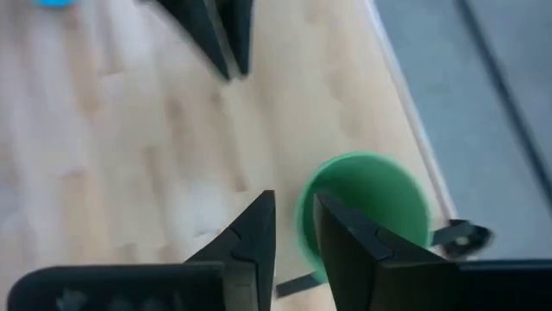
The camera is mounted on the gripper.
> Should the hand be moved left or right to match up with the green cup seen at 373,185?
Looks like right.
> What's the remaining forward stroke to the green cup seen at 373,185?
About 0.097 meters, forward only.
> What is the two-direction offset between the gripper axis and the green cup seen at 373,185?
Move 0.065 meters to the right and 0.041 meters down.
